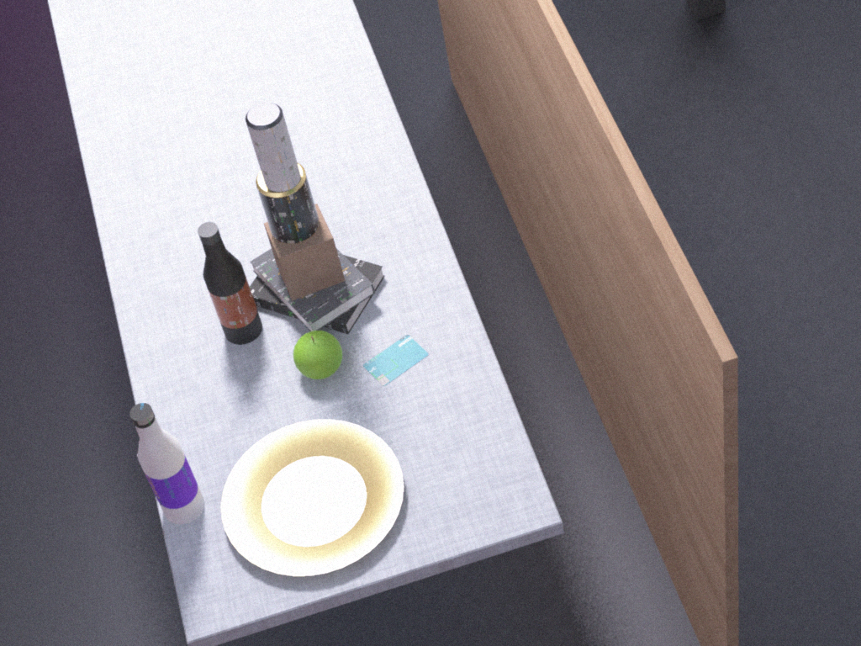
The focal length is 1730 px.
Input: What distance is there between the can located at x=273, y=146 and the spot at x=272, y=236 (feet)? Format: JSON
Output: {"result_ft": 0.7}
Input: Depth estimate for the plate located at x=312, y=497, please. In feet, please. Format: JSON
Output: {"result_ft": 8.0}
Input: Which is the more faraway one, the can located at x=273, y=146 or the spot at x=49, y=621? Format: JSON
Output: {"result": "spot at x=49, y=621"}
Input: Checking: how far is the box located at x=308, y=262 from my camera right now (feet)? Format: JSON
Output: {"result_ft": 8.4}
